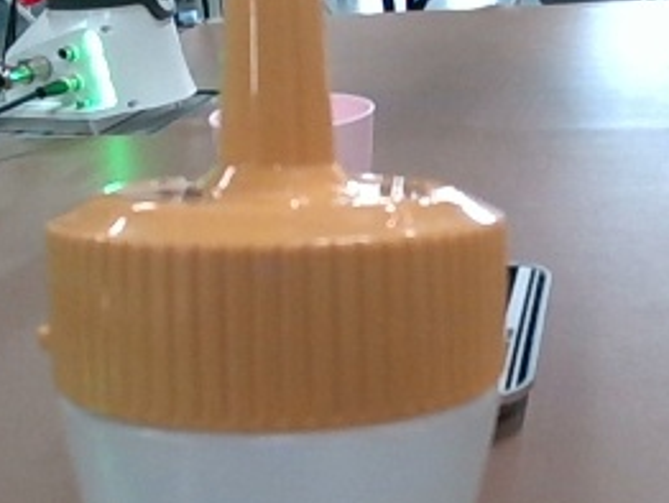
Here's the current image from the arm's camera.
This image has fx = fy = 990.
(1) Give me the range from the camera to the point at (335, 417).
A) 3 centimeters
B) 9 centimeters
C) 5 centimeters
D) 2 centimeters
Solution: B)
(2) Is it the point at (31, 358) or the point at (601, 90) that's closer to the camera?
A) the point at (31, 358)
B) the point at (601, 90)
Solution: A)
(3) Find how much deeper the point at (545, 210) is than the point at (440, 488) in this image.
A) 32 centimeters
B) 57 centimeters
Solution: B)
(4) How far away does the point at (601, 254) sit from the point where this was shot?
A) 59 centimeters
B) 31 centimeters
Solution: A)
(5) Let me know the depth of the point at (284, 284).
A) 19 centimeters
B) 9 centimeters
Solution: B)
